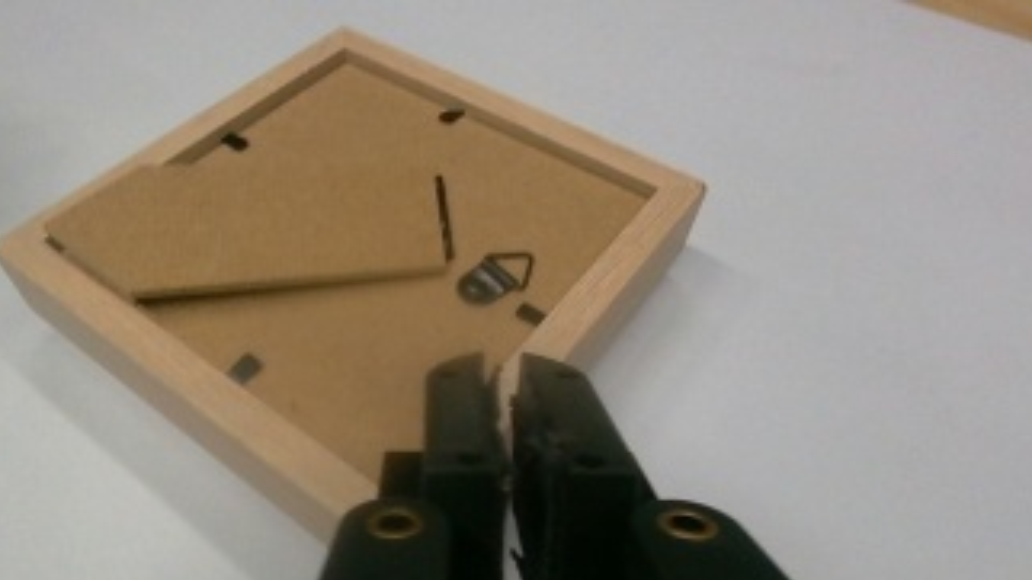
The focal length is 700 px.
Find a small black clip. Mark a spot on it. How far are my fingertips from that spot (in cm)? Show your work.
Where the fingertips would meet: pixel (486, 424), depth ≈ 11.2 cm
Small black clip: pixel (491, 280), depth ≈ 15.4 cm
Ahead = object depth - fingertip depth = 15.4 - 11.2 = 4.2 cm
Right of the fingertips ≈ 0.5 cm
Down from the fingertips ≈ -2.9 cm
Total distance = √(ahead² + right² + down²) = √(4.2² + 0.5² + (-2.9)²) = 5.1 cm
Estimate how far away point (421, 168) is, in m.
0.173
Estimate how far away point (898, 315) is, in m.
0.185
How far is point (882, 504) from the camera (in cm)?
15.3
